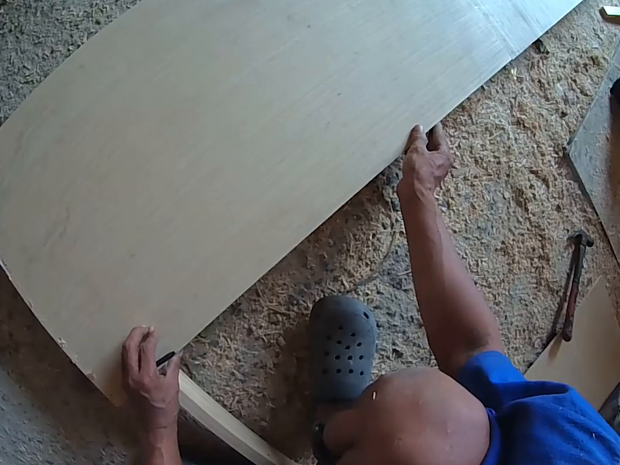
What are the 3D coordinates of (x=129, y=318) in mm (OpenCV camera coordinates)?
(-278, 131, 490)

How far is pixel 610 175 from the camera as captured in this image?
767mm

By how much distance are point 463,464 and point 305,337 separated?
0.451 meters

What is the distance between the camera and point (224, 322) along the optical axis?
60.9 cm

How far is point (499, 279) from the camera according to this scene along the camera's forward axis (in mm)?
683

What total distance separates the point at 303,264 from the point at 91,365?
1.335 feet

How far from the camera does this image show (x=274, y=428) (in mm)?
634

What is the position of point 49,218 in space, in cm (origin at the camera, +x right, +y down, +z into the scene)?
(-40.3, -1.8, 44.8)

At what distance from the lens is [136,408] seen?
16.60 inches

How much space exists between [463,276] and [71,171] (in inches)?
22.72

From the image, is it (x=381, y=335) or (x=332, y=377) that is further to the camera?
(x=381, y=335)

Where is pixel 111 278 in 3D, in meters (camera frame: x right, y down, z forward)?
(-0.300, 0.070, 0.480)

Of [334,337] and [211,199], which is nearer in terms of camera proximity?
[211,199]

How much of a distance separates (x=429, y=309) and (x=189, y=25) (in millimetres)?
551

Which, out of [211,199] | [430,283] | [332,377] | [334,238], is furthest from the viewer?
[334,238]

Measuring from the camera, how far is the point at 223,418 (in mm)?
543

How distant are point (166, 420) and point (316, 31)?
0.636 m

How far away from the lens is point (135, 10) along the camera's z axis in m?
0.455

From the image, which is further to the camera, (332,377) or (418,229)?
(332,377)

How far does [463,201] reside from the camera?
2.182 feet

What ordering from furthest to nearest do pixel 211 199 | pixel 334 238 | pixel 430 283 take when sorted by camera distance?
pixel 334 238 > pixel 211 199 > pixel 430 283

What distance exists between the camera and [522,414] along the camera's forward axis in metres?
0.211

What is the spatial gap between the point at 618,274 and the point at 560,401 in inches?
37.89
